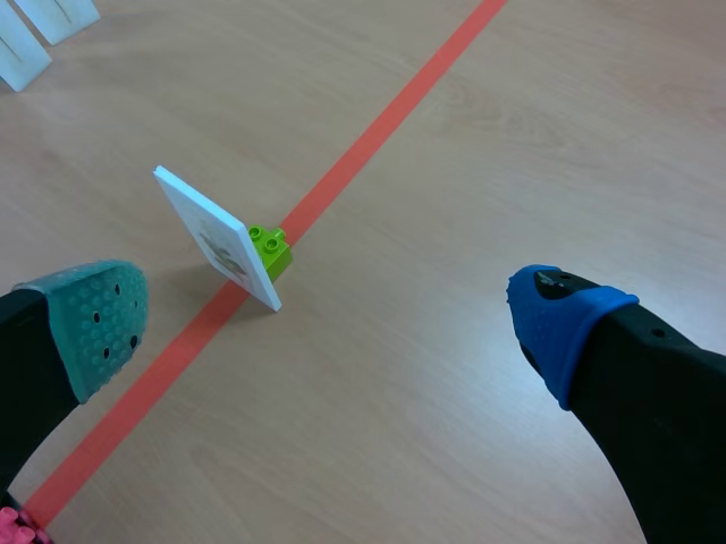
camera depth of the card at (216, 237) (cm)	25
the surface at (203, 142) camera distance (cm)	37
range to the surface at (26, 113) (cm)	39
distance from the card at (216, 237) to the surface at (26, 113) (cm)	29
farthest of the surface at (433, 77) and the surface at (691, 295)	surface at (433, 77)
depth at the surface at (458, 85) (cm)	38
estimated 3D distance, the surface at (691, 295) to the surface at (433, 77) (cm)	26
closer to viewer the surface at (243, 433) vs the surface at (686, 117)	surface at (243, 433)
